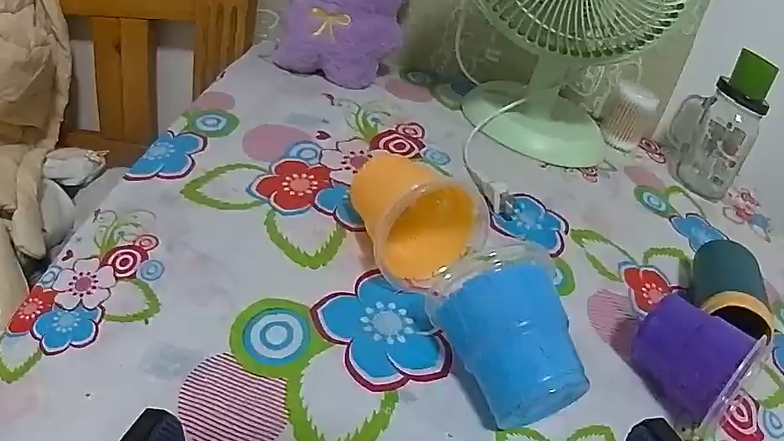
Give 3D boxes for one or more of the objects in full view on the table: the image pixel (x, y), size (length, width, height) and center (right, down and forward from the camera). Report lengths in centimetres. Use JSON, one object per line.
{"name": "blue plastic cup", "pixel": [501, 313], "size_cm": [16.3, 7.6, 6.9], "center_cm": [5.7, 4.0, 29.8]}

